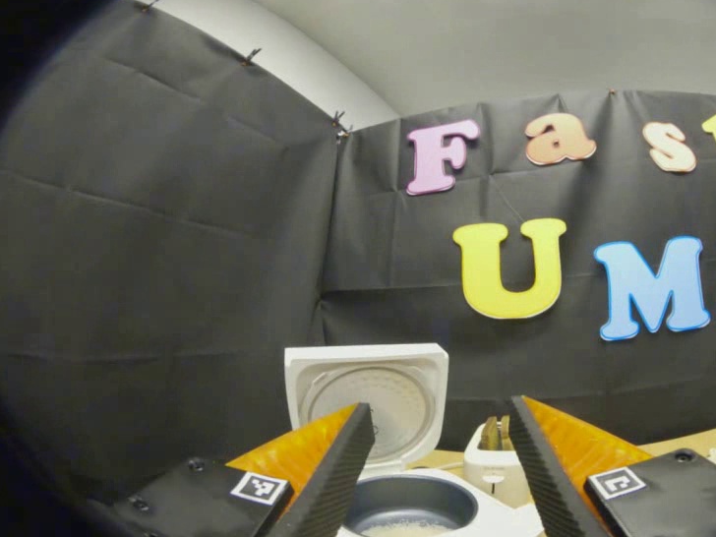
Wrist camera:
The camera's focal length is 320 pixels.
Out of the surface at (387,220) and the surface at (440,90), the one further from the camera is the surface at (440,90).
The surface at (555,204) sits 837 millimetres from the camera.
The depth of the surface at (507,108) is 1019 millimetres.
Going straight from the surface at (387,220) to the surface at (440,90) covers 2240 millimetres.
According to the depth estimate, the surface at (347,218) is 1336 millimetres from the camera.
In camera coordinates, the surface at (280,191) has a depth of 1182 millimetres.
